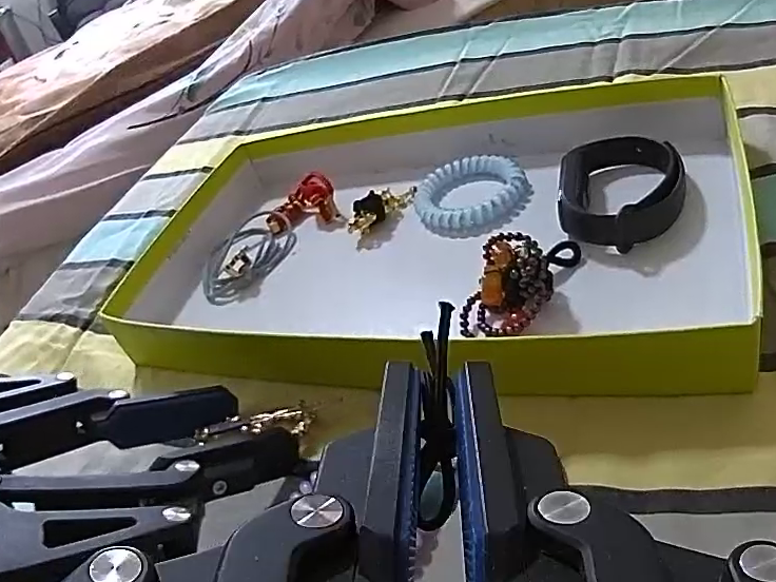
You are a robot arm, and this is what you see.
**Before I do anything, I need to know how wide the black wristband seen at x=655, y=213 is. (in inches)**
Somewhere near 2.0 in.

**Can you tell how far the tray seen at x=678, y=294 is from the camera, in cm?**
It's roughly 22.2 cm from the lens.

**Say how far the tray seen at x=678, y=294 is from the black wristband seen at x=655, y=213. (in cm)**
It comes to 3.4 cm.

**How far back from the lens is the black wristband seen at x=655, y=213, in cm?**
Approximately 24.0 cm.

